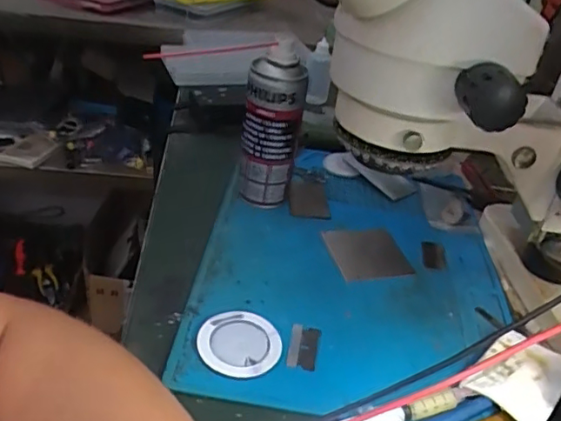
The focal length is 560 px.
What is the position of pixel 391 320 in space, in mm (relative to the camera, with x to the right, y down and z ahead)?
(85, 84, 424)

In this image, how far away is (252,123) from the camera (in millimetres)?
475

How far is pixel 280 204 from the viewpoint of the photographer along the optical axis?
0.526m

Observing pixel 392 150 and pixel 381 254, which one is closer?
pixel 392 150

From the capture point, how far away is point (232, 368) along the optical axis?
1.178 feet

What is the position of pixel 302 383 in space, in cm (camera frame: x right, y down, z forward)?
(1.4, 11.2, 36.1)

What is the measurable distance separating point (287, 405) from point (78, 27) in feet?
2.498

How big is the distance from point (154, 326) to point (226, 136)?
0.294 meters

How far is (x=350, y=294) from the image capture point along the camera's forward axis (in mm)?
439

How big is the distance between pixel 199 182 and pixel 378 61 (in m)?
0.352

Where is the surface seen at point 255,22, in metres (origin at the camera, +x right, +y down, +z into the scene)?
(-0.039, -0.291, 0.857)

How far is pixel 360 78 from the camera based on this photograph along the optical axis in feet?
1.186

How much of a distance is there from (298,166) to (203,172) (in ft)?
0.402

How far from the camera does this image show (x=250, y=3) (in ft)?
2.951

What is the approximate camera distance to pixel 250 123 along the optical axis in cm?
47.8

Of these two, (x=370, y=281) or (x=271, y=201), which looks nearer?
(x=370, y=281)

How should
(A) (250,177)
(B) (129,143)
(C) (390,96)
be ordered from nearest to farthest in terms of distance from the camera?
(C) (390,96)
(A) (250,177)
(B) (129,143)

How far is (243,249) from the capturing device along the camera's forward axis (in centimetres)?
46.1

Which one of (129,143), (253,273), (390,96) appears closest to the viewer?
(390,96)

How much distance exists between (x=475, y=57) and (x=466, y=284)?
21.5 cm

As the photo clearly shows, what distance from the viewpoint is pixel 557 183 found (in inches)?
15.23

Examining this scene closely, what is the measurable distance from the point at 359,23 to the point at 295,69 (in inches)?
5.26

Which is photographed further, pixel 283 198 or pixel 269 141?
pixel 283 198
